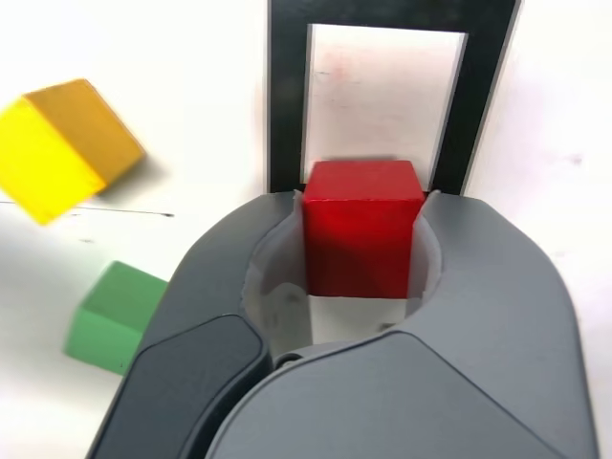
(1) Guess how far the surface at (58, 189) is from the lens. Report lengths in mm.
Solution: 147 mm
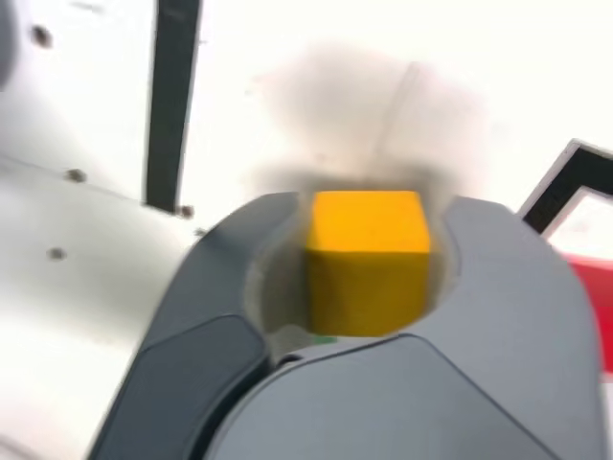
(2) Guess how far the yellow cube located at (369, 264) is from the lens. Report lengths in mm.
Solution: 119 mm
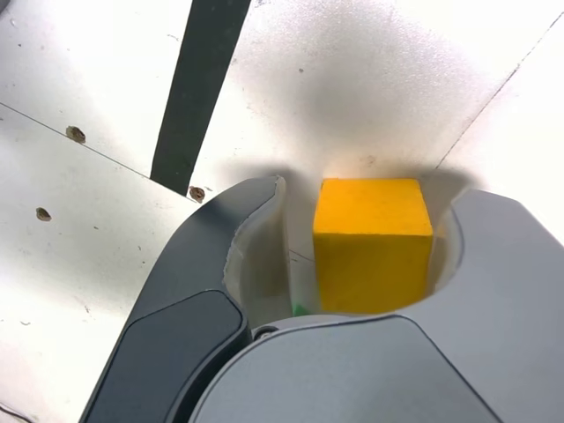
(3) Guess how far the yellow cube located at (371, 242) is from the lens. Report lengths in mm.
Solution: 116 mm
